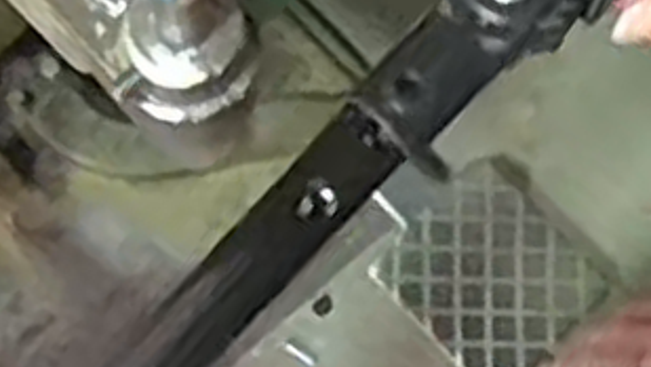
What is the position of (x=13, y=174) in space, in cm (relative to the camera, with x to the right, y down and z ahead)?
(-24.4, -0.7, 107.5)

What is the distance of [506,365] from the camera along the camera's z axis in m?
1.115

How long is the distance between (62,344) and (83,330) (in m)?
0.022

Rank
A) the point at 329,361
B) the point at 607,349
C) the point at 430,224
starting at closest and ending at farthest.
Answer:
the point at 607,349 < the point at 430,224 < the point at 329,361

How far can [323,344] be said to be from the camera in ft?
4.064

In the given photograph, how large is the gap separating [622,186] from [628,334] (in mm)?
547

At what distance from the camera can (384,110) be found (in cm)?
29.0

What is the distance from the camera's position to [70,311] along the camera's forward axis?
116.3 centimetres

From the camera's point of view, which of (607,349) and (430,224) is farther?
(430,224)

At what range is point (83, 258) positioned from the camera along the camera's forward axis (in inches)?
44.94

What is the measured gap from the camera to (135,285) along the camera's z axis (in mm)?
1163

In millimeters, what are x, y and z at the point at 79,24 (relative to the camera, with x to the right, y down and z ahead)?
(-75, -48, 416)

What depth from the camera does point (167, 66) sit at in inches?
15.49

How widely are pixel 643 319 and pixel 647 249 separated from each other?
0.563 meters

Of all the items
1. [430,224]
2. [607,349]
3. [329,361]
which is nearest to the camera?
[607,349]

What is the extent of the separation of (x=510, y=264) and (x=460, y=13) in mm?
846

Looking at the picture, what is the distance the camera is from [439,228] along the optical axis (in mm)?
1120

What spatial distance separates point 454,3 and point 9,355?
2.966 ft

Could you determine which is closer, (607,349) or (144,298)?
(607,349)

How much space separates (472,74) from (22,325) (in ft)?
2.972

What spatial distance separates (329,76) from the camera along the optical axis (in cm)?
120.0

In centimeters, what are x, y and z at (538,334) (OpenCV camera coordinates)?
(16.6, 11.8, 111.7)

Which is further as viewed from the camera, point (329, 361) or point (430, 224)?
point (329, 361)
